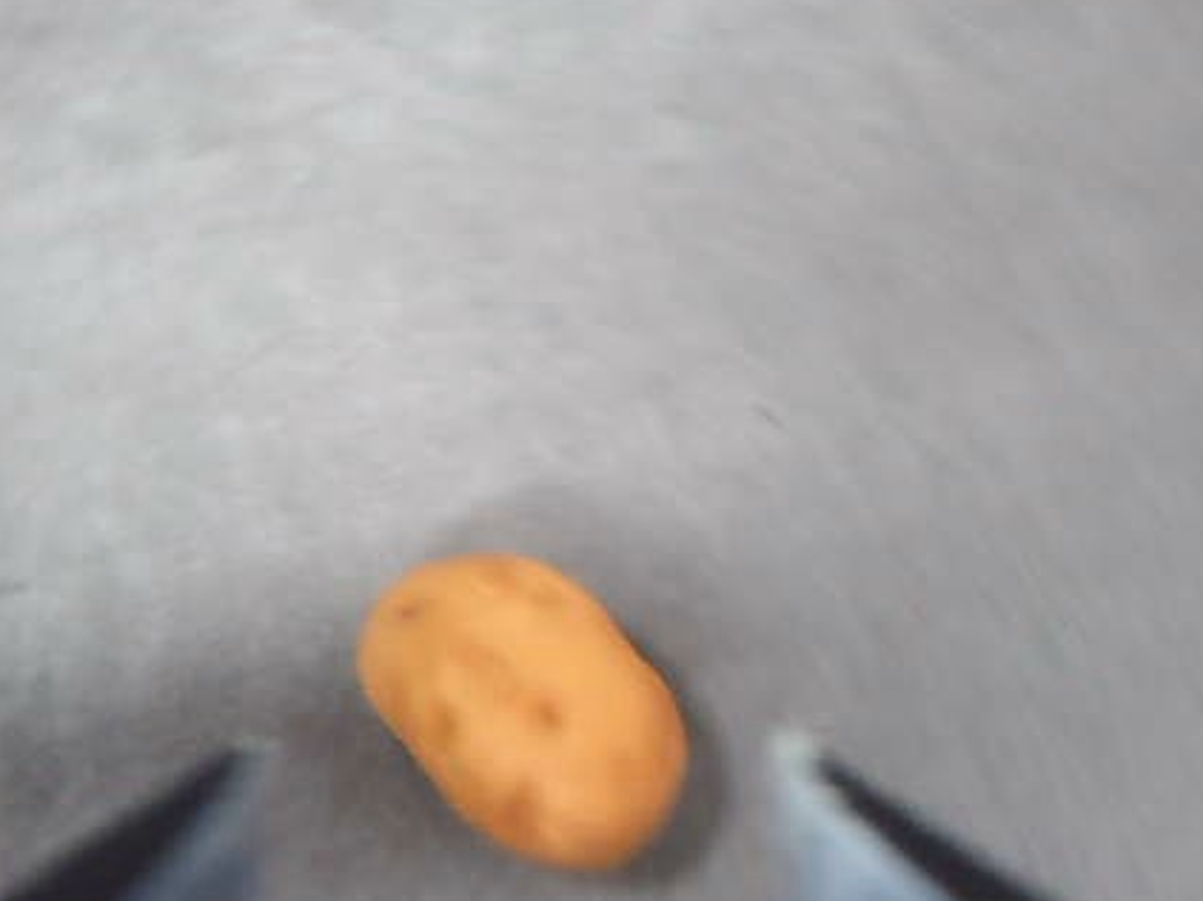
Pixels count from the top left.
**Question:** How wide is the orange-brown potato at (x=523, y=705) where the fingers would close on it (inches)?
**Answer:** My estimate is 2.3 in.

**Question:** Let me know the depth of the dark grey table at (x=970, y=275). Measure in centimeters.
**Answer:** The depth is 40.8 cm.

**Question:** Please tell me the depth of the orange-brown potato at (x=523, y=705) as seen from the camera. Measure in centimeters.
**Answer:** 29.8 cm.

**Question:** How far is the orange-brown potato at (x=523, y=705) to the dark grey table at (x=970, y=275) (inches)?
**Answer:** Approximately 8.5 in.

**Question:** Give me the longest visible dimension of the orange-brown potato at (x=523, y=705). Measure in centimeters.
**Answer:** Looks like 8.9 cm.

